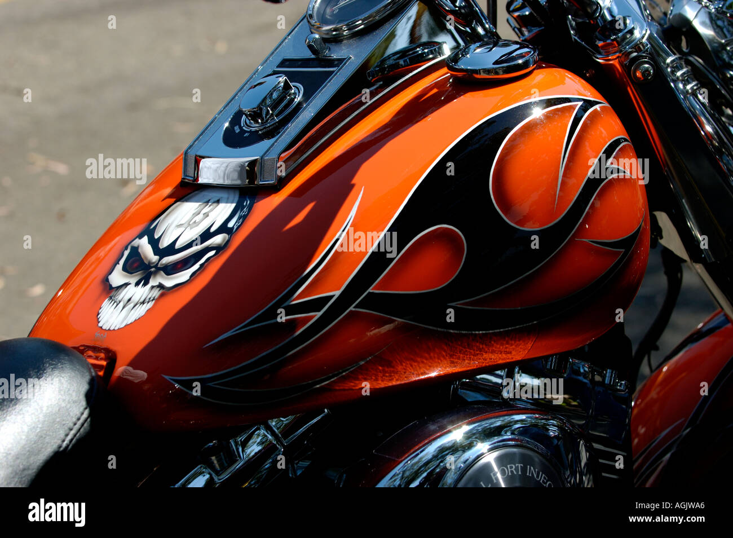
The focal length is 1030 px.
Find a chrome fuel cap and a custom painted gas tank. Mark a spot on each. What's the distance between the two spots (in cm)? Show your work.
Chrome fuel cap: at (493, 60), depth ≈ 92.2 cm
Custom painted gas tank: at (369, 258), depth ≈ 87.9 cm
Difference across the image ≈ 21.1 cm
Depth difference = 92.2 - 87.9 = 4.3 cm
Straight-line distance = √(difference across the image² + depth difference²) = √(21.1² + 4.3²) = 21.5 cm
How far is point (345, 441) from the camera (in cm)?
94.0
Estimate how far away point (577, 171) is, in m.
0.92
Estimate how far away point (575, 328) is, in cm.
96.5
